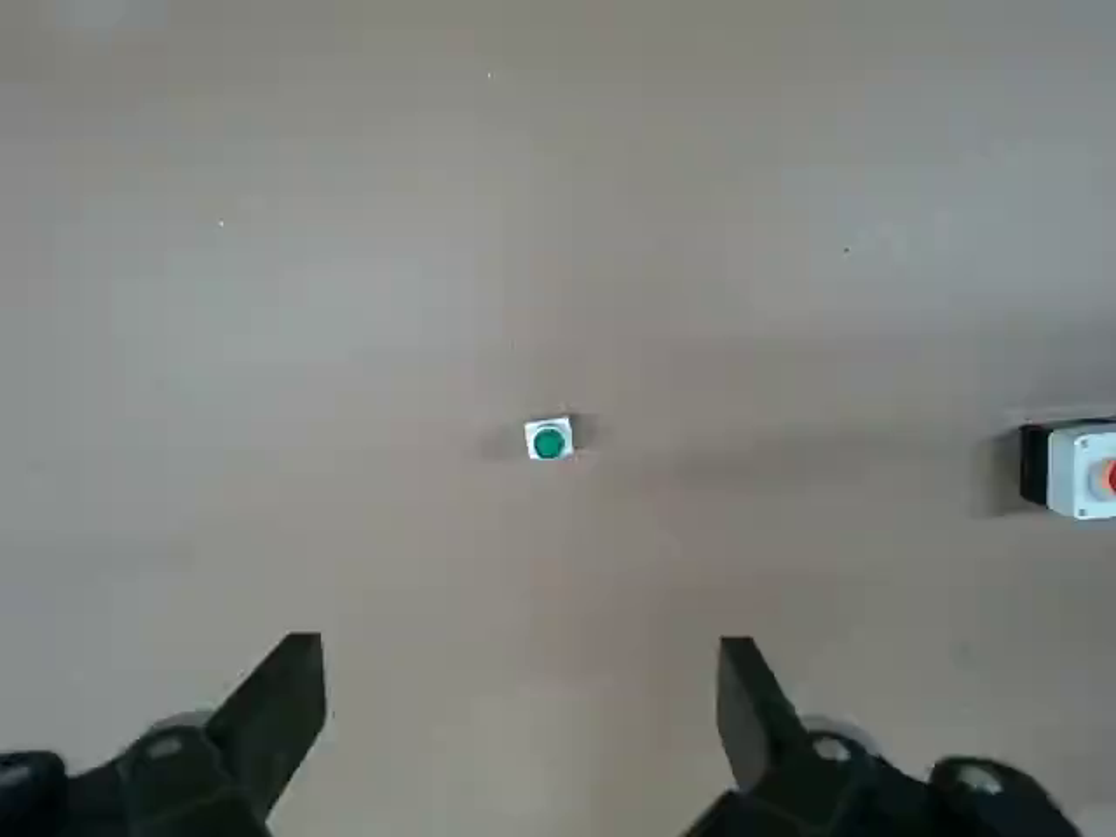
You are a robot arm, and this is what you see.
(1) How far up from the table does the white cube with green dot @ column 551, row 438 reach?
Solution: 7.0 centimeters.
